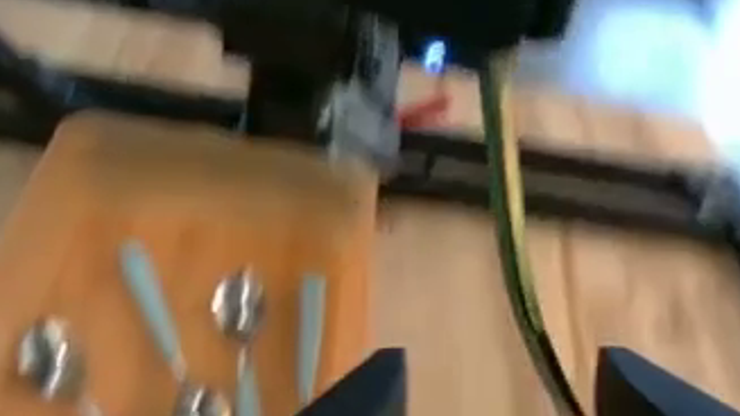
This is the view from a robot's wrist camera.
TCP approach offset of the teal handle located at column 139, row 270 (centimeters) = 31.7
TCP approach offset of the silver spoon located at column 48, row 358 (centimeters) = 24.4
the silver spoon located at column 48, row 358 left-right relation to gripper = left
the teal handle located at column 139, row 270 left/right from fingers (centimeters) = left: 19.7
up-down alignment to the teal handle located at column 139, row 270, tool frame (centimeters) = down: 10.4
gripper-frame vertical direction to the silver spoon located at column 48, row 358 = down
